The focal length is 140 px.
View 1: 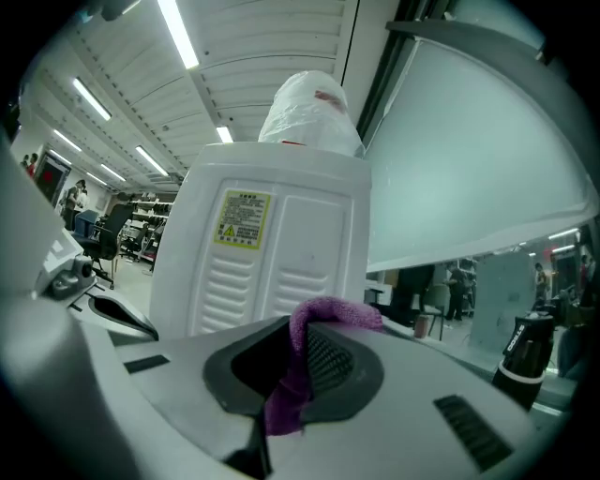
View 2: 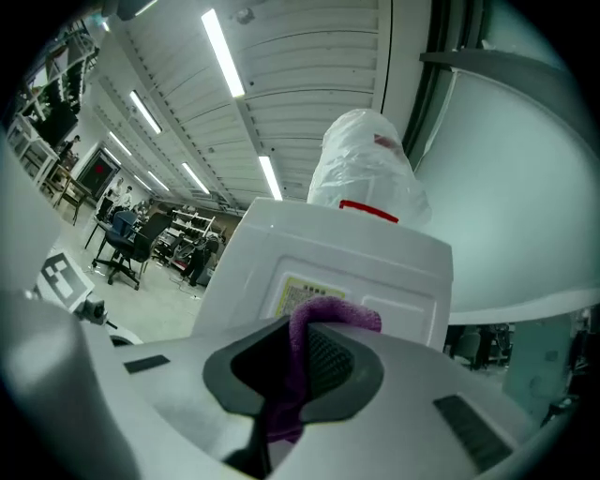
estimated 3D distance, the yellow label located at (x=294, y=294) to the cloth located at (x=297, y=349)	2.0 inches
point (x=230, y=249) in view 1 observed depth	5.8 inches
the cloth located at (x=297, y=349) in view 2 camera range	3.5 inches
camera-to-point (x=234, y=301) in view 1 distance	5.4 inches
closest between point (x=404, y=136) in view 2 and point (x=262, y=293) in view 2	point (x=262, y=293) in view 2
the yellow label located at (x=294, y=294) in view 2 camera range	5.1 inches
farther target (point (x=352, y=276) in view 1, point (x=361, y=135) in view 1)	point (x=361, y=135) in view 1
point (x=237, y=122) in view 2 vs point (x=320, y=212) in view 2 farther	point (x=237, y=122) in view 2
